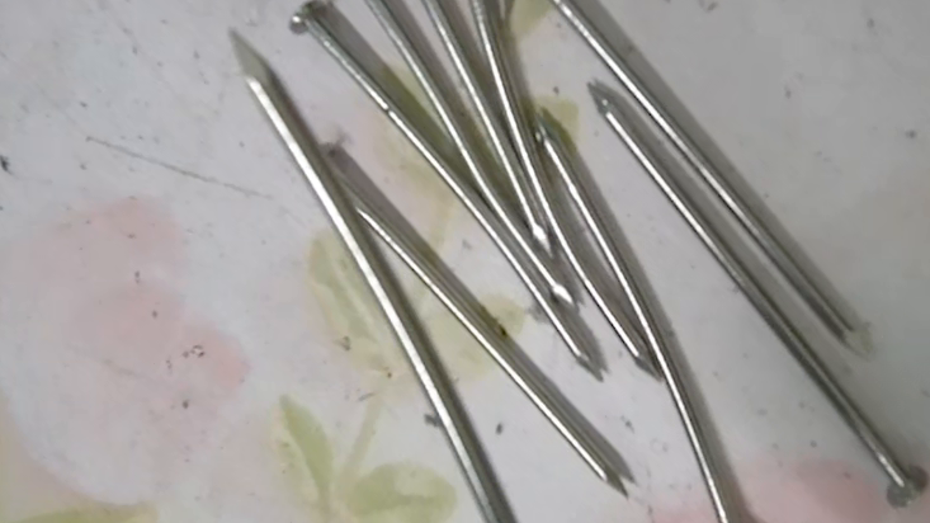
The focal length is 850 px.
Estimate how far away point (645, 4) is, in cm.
12.9
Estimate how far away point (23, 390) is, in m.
0.18
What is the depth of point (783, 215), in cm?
12.9
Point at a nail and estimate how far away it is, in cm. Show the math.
Pixel: (901, 474)
Edge pixels: (610, 92), (914, 497)
Span in pixels = √((914 − 610)² + (497 − 92)²) = 506 px
True span ≈ 7.4 cm
Distance = focal length × true span / span in pixels = 850 × 7.4 / 506 = 12.4 cm
